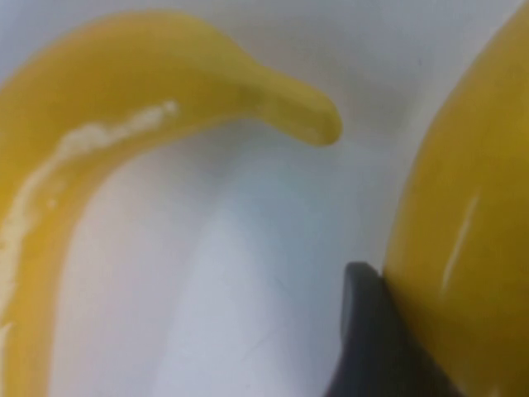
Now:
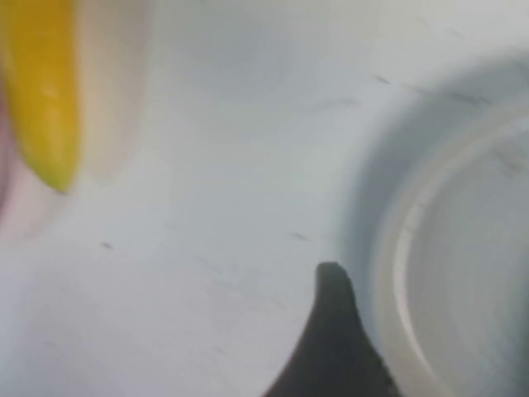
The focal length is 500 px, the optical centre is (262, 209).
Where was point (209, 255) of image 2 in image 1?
out of view
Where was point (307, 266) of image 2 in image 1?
out of view
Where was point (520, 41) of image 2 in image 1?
out of view
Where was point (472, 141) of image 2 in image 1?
out of view
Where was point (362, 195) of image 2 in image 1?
out of view
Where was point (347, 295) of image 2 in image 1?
on the gripper
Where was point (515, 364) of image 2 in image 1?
out of view
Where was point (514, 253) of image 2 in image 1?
out of view
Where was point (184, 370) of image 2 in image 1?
out of view
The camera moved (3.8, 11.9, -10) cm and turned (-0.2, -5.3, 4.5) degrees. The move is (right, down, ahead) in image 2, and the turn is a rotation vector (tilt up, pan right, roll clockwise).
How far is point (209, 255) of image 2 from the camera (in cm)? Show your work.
In image 1: out of view, so can't triangulate
Depth by eye ≈ 29.7 cm
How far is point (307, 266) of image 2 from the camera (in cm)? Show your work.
In image 1: out of view, so can't triangulate
Depth by eye ≈ 28.2 cm
